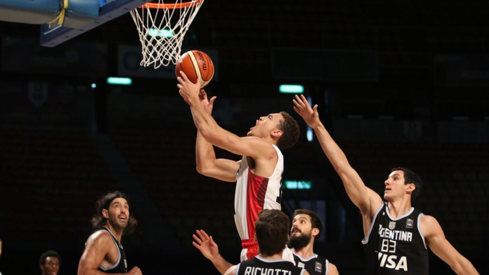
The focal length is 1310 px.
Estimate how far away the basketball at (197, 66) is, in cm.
910.2
